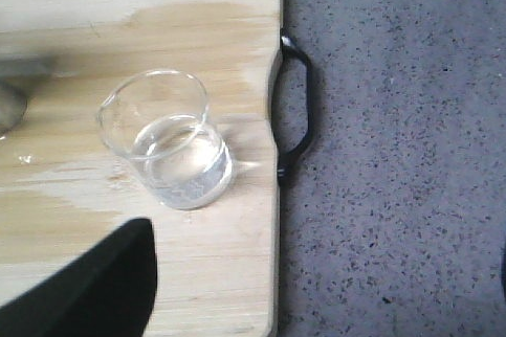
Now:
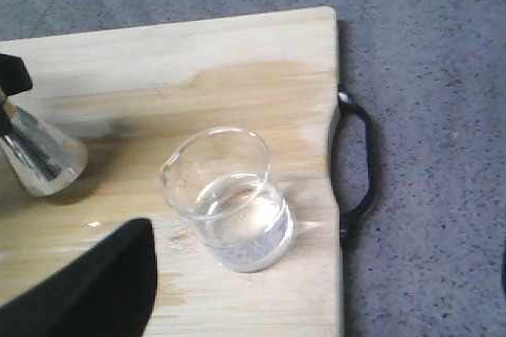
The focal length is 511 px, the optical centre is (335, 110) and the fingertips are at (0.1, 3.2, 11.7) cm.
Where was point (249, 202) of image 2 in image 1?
[187, 143]
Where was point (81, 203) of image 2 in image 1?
[14, 144]
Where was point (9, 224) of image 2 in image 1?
out of view
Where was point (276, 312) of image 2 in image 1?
[214, 245]
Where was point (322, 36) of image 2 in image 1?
out of view
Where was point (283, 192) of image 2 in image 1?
[222, 133]
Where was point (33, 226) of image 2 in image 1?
out of view
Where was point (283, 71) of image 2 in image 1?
[225, 13]
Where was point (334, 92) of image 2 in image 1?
[277, 36]
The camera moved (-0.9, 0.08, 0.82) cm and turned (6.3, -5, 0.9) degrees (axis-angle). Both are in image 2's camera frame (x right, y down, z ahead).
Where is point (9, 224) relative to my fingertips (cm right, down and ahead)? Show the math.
Same point in image 1: out of view, so can't triangulate
Depth ~ 29.8 cm
Right of the camera ~ -18.7 cm
Down from the camera ~ 6.6 cm
From the fingertips = (right, down, depth) - fingertips = (-18.7, 6.6, 29.8) - (0.1, 3.2, 11.7) = (-18.8, 3.4, 18.1) cm
Between the fingers? no
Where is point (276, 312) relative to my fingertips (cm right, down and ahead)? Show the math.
Same point in image 1: (214, 245)
Lens distortion: small, but the shift is too small to rely on once the turn is undone
Depth ~ 24.1 cm
Right of the camera = (x - centre x) * depth / focal length = (276 - 335) * 24.1 / 511 = -2.8 cm
Down from the camera = (y - centre y) * depth / focal length = (312 - 110) * 24.1 / 511 = 9.5 cm
From the fingertips = (right, down, depth) - fingertips = (-2.8, 9.5, 24.1) - (0.1, 3.2, 11.7) = (-2.9, 6.3, 12.4) cm
Between the fingers? no
